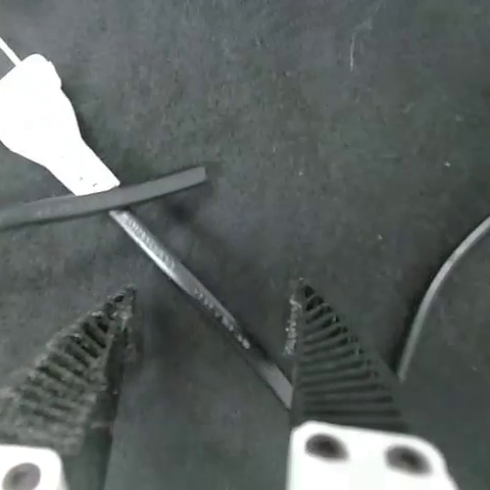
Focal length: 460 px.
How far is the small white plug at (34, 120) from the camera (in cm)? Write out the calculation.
Physical size ~ 2.1 cm
Edge pixels: (0, 140), (69, 101)
Size in the image = sqrt((69 - 0)**2 + (140 - 101)**2) = 79 px
Distance = focal length * physical size / size in the image = 460 * 2.1 / 79 = 12.2 cm
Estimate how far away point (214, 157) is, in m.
0.131
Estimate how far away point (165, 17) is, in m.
0.127
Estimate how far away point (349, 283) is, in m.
0.136
